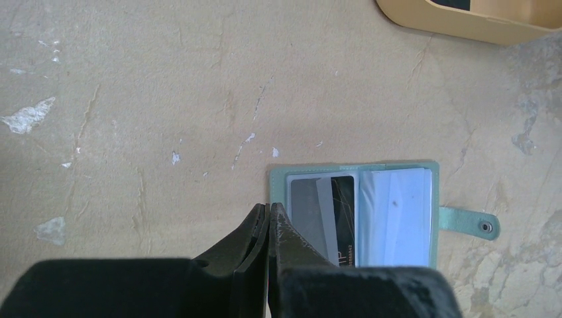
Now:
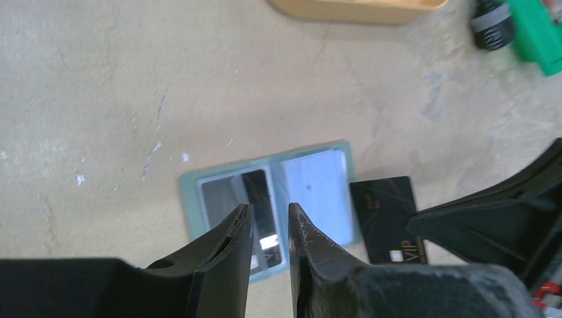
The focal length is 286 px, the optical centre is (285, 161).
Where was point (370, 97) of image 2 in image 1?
[463, 118]
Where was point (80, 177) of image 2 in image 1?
[175, 157]
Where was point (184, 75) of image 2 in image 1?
[287, 69]
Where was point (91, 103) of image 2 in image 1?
[198, 84]
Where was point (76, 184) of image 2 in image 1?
[171, 163]
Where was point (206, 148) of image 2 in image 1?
[296, 146]
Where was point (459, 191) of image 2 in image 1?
[545, 234]
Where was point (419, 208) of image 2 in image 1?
[498, 245]
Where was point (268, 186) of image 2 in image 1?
[355, 195]
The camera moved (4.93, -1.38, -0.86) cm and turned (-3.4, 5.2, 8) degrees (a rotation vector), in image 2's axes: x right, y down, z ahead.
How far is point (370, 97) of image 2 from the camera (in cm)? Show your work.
In image 1: (463, 118)
Lens distortion: small
With the camera's turn undone = (463, 118) rotated by (3.4, -5.2, -8) degrees = (422, 81)
Disparity in x = 422 - 370 = 52 px
Pixels from centre = 422 - 285 = 137 px
Depth = (focal length * move right - pixels from centre * move ahead) / disparity = (286 * 4.93 - 137 * (-0.86)) / 52 = (1409.98 - (-117.82)) / 52 = 1527.8 / 52 = 29.4 cm
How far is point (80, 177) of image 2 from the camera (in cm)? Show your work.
In image 1: (175, 157)
Lens distortion: small
With the camera's turn undone = (175, 157) rotated by (3.4, -5.2, -8) degrees = (143, 157)
Disparity in x = 143 - 80 = 63 px
Pixels from centre = 143 - 285 = -142 px
Depth = (focal length * move right - pixels from centre * move ahead) / disparity = (286 * 4.93 - (-142) * (-0.86)) / 63 = (1409.98 - 122.12) / 63 = 1287.86 / 63 = 20.4 cm
